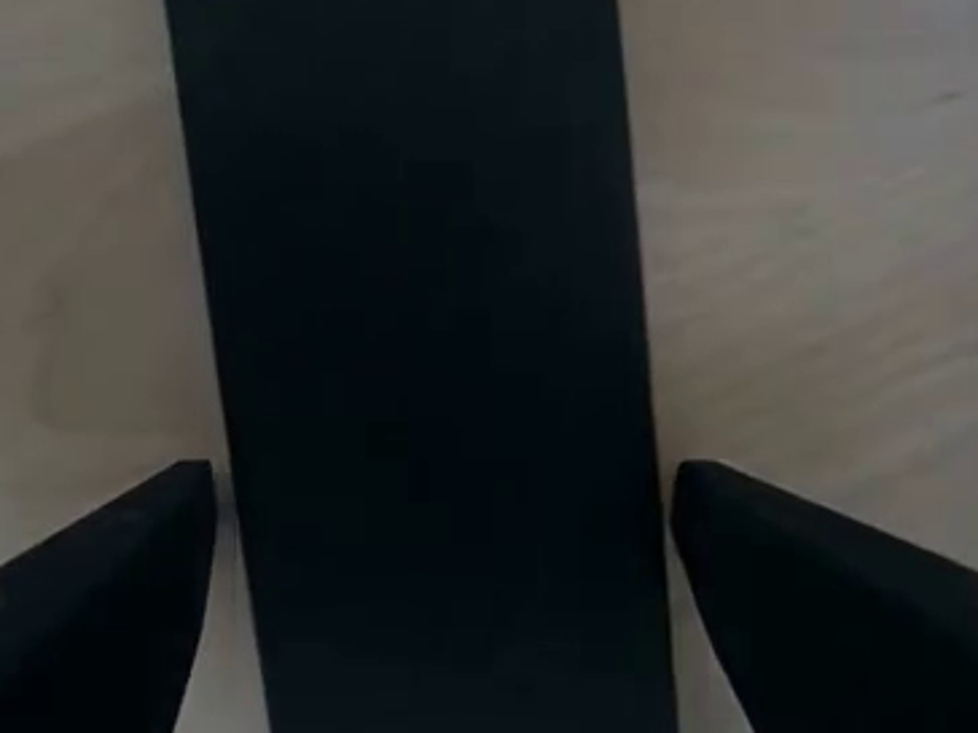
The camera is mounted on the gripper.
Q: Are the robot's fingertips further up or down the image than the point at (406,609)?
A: In the image, the robot's fingertips appear further up.
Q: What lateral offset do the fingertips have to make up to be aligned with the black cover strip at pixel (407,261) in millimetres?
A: Measured left/right from the fingertips, the black cover strip at pixel (407,261) sits 6 mm to the left.
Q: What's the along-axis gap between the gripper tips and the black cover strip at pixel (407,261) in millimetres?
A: Only counting the approach direction, the black cover strip at pixel (407,261) is forward of the fingertip plane by 9 mm.
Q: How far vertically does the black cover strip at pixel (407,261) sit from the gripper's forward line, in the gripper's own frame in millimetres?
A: In the wrist view, the vertical jog that puts the tool tip in line with the black cover strip at pixel (407,261) is 28 mm up.
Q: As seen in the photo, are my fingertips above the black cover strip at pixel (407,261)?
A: No.
